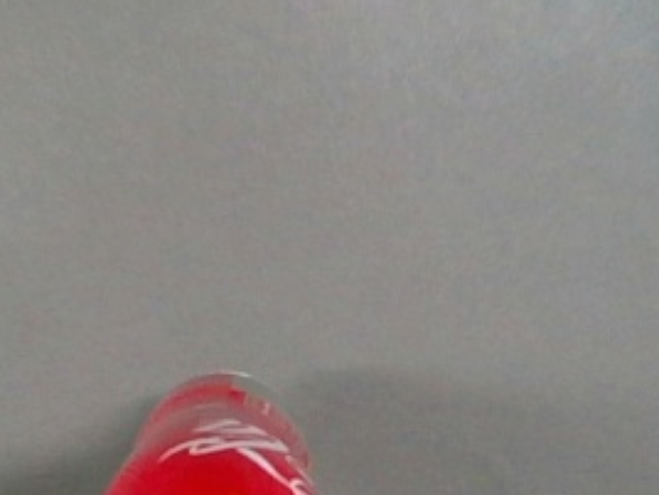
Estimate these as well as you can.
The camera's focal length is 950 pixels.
**At what distance from the camera does point (382, 405) appear? Answer in a sentence.**
From the look of it, point (382, 405) is 361 mm from the camera.

**At what distance from the camera does point (652, 254) appear? Answer in a sentence.**
From the look of it, point (652, 254) is 368 mm from the camera.

**At what distance from the camera does point (424, 97) appear? Answer in a sentence.**
From the look of it, point (424, 97) is 358 mm from the camera.

**At what distance from the camera does point (43, 109) appear? Answer in a sentence.**
From the look of it, point (43, 109) is 345 mm from the camera.

**At what distance from the camera does point (340, 474) appear? Answer in a sentence.**
From the look of it, point (340, 474) is 361 mm from the camera.

**At what distance from the camera does point (311, 92) appear? Answer in a sentence.**
From the look of it, point (311, 92) is 354 mm from the camera.

